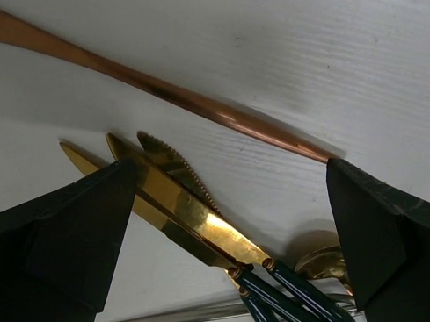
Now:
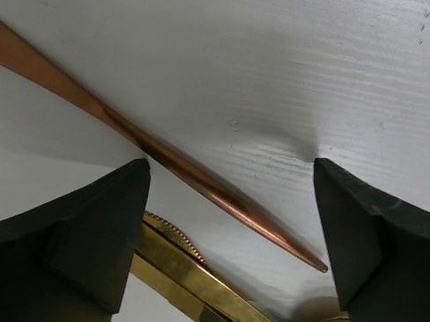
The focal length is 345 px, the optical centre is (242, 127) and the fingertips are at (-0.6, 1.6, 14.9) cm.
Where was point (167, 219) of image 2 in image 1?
[171, 145]
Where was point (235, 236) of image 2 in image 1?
[235, 164]
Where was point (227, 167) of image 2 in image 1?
[232, 89]
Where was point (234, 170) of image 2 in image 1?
[236, 90]
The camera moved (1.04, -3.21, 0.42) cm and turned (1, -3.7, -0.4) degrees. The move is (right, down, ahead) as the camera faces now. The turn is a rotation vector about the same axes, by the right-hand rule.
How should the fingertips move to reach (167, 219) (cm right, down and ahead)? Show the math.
In image 1: (171, 145)
Lens distortion: small
With the camera's turn undone = (171, 145) rotated by (-1, 3.7, 0.4) degrees = (194, 150)
Shift in y = 150 - 219 = -69 px
Pixels from centre = 150 - 127 = 23 px
Depth = (focal length * move down - pixels from centre * move ahead) / shift = (345 * (-3.21) - 23 * 0.42) / (-69) = (-1107.45 - 9.66) / (-69) = -1117.11 / (-69) = 16.2 cm
Right of the camera = (x - centre x) * depth / focal length = (167 - 242) * 16.2 / 345 = -3.5 cm
Down from the camera = (y - centre y) * depth / focal length = (219 - 127) * 16.2 / 345 = 4.3 cm
From the fingertips = (right, down, depth) - fingertips = (-3.5, 4.3, 16.2) - (-0.6, 1.6, 14.9) = (-2.9, 2.7, 1.3) cm
Would the fingertips close on that exact spot? no
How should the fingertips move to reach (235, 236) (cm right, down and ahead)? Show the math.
In image 1: (235, 164)
Lens distortion: small
With the camera's turn undone = (235, 164) rotated by (-1, 3.7, 0.4) degrees = (257, 170)
Shift in y = 170 - 236 = -66 px
Pixels from centre = 170 - 127 = 43 px
Depth = (focal length * move down - pixels from centre * move ahead) / shift = (345 * (-3.21) - 43 * 0.42) / (-66) = (-1107.45 - 18.06) / (-66) = -1125.51 / (-66) = 17.1 cm
Right of the camera = (x - centre x) * depth / focal length = (235 - 242) * 17.1 / 345 = -0.3 cm
Down from the camera = (y - centre y) * depth / focal length = (236 - 127) * 17.1 / 345 = 5.4 cm
From the fingertips = (right, down, depth) - fingertips = (-0.3, 5.4, 17.1) - (-0.6, 1.6, 14.9) = (0.3, 3.8, 2.2) cm
Would the fingertips close on that exact spot? no
